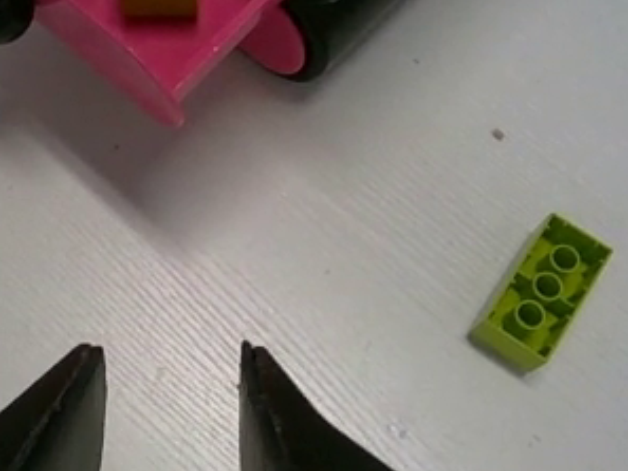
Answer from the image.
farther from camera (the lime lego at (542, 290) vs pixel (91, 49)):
The lime lego at (542, 290).
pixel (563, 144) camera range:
43 cm.
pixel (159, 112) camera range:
32 cm.
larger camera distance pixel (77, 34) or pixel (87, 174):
Pixel (87, 174).
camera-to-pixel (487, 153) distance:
42 cm.
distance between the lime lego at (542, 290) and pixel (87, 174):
22 cm.
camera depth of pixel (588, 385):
38 cm.
